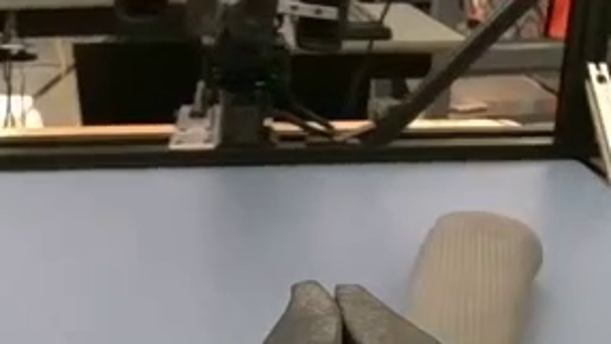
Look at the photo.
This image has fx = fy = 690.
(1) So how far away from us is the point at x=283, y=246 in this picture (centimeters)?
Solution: roughly 54.3 centimeters
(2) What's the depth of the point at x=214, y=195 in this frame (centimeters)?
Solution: roughly 64.6 centimeters
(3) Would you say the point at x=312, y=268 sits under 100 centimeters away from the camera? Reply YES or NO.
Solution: YES
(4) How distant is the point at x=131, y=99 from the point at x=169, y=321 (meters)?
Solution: roughly 1.113 meters
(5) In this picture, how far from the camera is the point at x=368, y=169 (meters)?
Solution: roughly 0.714 meters
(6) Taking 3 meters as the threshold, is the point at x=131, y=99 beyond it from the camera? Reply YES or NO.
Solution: NO
